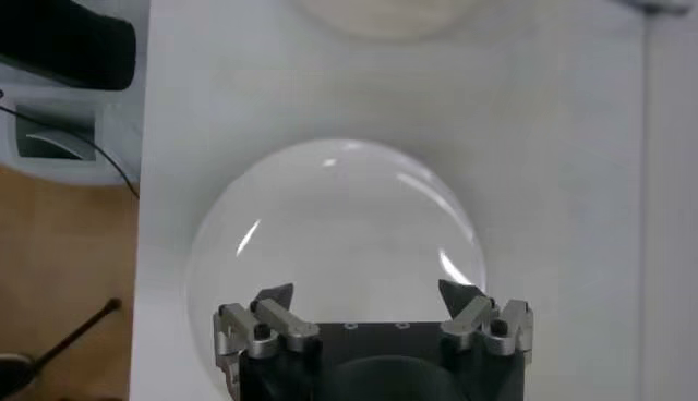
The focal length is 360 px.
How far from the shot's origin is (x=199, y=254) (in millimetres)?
357

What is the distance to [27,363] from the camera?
99.7 cm

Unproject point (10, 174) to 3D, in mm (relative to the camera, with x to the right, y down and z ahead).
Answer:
(-974, -92, 1015)

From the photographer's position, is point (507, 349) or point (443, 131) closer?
point (507, 349)

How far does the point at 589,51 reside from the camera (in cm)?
44.3

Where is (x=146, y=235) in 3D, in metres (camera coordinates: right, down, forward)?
(-0.215, 0.030, 0.375)

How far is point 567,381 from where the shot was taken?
0.437 meters

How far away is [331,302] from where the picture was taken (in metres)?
0.392

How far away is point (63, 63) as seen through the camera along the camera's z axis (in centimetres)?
73.3

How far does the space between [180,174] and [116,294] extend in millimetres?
879

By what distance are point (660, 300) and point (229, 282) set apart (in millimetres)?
514

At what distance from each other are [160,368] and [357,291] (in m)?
0.221

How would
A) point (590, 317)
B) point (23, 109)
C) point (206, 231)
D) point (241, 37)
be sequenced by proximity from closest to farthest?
1. point (206, 231)
2. point (241, 37)
3. point (590, 317)
4. point (23, 109)

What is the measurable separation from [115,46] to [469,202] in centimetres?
86.6

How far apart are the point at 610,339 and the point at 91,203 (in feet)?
4.071

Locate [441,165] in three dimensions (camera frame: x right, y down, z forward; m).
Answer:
(0.103, -0.048, 0.415)

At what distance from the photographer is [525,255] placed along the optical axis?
16.78 inches

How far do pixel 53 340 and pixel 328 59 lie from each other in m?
1.180

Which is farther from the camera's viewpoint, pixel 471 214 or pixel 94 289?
pixel 94 289

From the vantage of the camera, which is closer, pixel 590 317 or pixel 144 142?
pixel 144 142

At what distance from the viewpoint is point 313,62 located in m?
0.400

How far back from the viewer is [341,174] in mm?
382

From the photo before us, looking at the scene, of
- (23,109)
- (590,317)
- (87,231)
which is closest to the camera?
(590,317)
